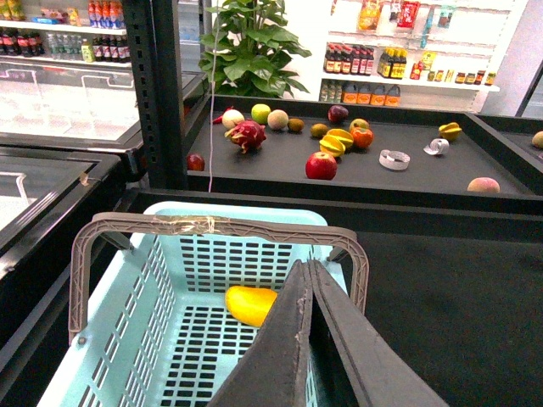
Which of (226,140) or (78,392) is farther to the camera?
(226,140)

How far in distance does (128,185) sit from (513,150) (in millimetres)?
1292

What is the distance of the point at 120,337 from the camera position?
1.317 ft

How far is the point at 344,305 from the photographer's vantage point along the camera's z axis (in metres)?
0.077

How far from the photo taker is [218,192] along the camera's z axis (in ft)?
3.010

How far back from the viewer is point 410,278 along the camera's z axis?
72.6 cm

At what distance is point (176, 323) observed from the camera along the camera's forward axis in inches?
22.79

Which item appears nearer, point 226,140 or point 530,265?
point 530,265

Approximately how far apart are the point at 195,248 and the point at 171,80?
37.7 centimetres

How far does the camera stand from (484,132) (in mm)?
1367

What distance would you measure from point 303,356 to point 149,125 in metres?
0.756

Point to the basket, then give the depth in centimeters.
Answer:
[137, 322], 44.7 centimeters

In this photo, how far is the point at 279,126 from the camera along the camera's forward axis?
54.24 inches

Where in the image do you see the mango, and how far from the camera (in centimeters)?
(250, 303), 57.2 centimeters

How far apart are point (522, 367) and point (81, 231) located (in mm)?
702

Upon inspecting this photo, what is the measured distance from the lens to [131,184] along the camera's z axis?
0.826 metres

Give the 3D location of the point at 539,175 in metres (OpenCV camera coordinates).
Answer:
(0.862, -0.103, 1.079)

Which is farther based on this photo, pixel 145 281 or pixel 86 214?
pixel 86 214

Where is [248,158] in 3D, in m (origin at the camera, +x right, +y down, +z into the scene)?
(-0.081, -0.172, 1.171)
